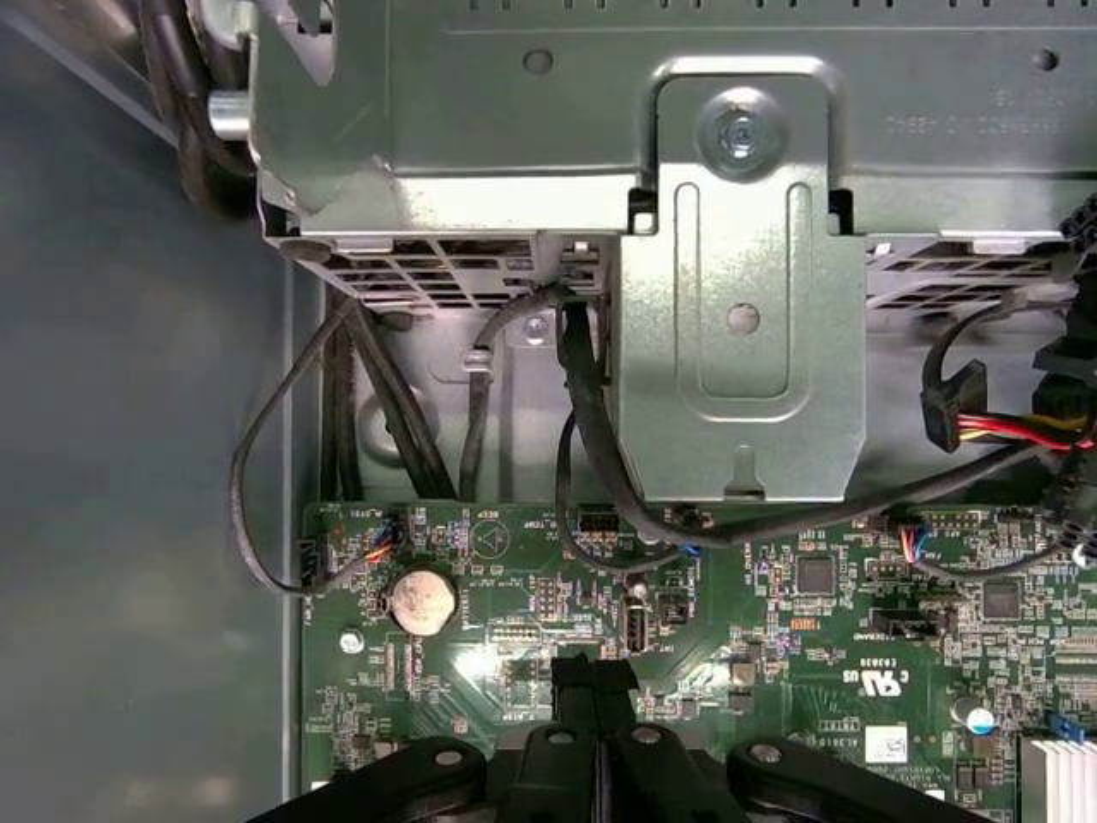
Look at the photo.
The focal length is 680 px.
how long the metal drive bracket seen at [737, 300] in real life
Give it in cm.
8.3cm

